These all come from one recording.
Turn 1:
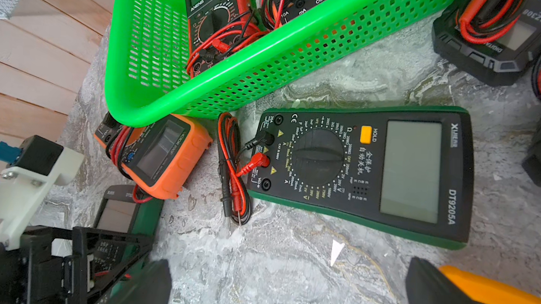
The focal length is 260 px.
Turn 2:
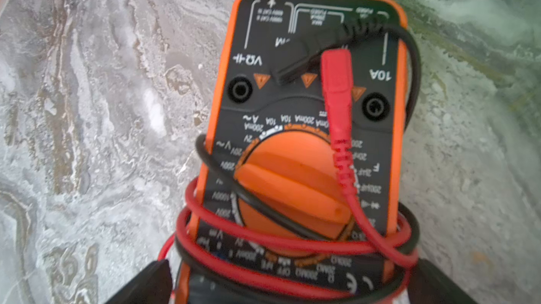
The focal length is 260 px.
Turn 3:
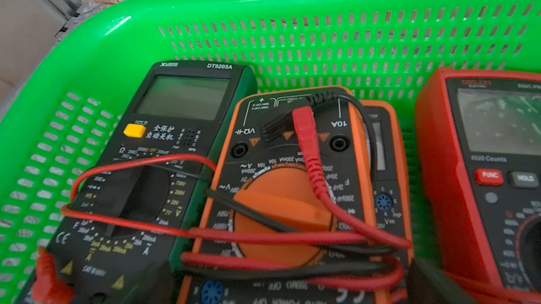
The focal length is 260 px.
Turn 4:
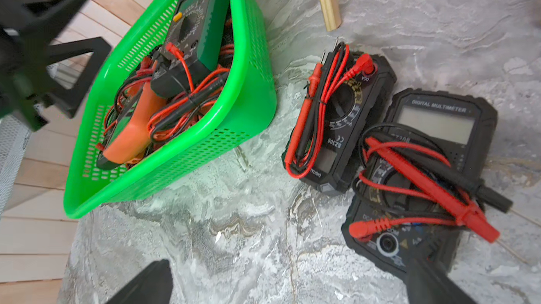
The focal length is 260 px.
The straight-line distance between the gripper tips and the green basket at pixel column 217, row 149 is 238 mm.
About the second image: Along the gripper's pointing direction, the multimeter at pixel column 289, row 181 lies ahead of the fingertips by 12 mm.
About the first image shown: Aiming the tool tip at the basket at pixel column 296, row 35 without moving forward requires 1 mm right and 65 mm up.
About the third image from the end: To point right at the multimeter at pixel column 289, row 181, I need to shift 2 mm left and 31 mm up.
